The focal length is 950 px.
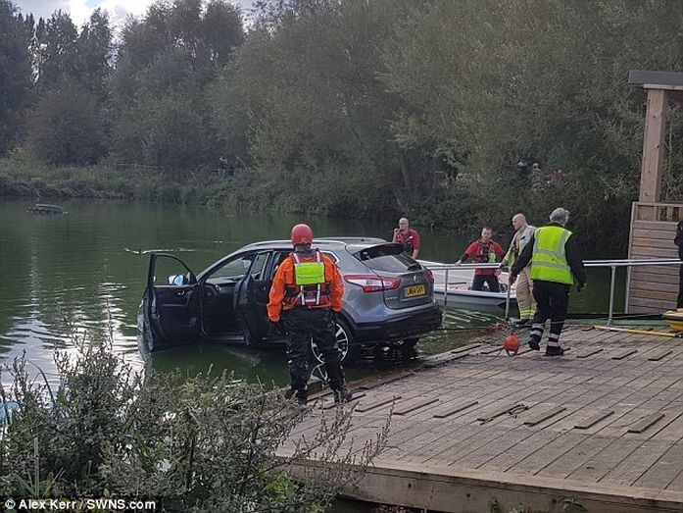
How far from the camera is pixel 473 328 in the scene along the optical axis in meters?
14.0

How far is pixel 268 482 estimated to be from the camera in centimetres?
453

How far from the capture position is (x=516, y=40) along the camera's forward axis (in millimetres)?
26969

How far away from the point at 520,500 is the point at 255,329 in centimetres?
641

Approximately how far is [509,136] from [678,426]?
829 inches

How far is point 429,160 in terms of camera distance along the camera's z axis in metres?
45.3

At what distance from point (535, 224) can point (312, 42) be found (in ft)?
54.7

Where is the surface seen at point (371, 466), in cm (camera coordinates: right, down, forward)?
(19, 128, 579)

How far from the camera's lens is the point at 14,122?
257ft

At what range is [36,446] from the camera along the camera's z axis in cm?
428

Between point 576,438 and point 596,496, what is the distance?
1.46m

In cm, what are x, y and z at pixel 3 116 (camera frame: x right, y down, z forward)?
(-2697, -1118, 7569)

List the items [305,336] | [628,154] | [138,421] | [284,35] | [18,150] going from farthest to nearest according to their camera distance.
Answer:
[18,150] → [284,35] → [628,154] → [305,336] → [138,421]

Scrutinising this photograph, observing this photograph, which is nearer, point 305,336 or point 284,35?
point 305,336

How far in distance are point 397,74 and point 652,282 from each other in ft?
73.9

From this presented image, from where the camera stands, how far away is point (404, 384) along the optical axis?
30.2 ft

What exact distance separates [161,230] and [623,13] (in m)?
20.9

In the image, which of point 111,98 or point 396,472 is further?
point 111,98

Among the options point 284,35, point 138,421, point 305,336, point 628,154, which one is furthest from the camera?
point 284,35

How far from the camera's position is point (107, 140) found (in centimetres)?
7262

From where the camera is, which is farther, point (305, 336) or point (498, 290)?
point (498, 290)

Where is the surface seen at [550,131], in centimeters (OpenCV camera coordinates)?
(581, -347, 2642)

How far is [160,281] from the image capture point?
2059 centimetres
